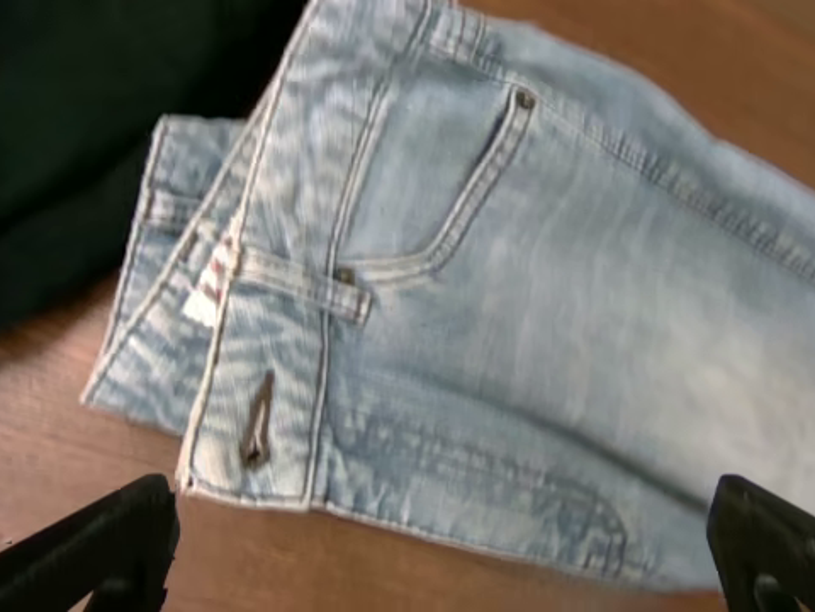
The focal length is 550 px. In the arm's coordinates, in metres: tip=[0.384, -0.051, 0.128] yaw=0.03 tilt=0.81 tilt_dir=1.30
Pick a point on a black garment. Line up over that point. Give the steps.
Black garment: at (44, 77)
Spot straight below the gripper: (355, 490)
Error right in the picture ≈ -0.121 m
Error up in the picture ≈ 0.141 m
Picture right, in the arm's axes = (cos(yaw), sin(yaw)) = (cos(0.03), sin(0.03)) = (1.000, 0.030)
Picture up, in the arm's axes = (-sin(yaw), cos(yaw)) = (-0.030, 1.000)
Move = error right · picture right + error up · picture up = -0.121 · (1.000, 0.030) + 0.141 · (-0.030, 1.000) = (-0.125, 0.137) m
New position = tip + move = (0.384, -0.051) + (-0.125, 0.137) = (0.259, 0.086) m
Distance to move = √((-0.125)² + 0.137²) = 0.185 m
Lined up before the move (within 0.02 m)? 0.185 ≥ 0.02, so no
